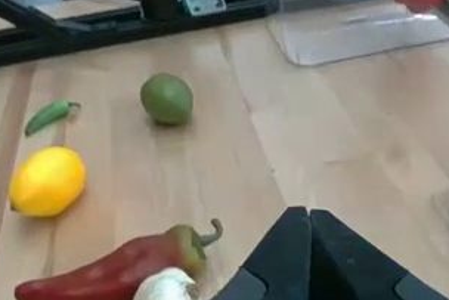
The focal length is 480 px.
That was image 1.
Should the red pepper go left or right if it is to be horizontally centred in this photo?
right
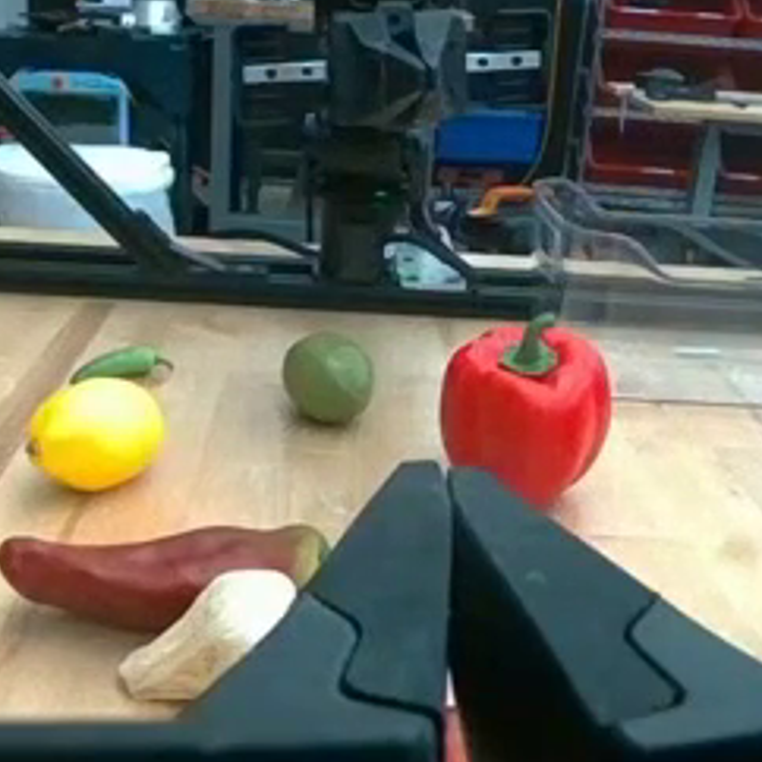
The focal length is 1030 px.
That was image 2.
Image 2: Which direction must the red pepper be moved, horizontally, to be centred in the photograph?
left
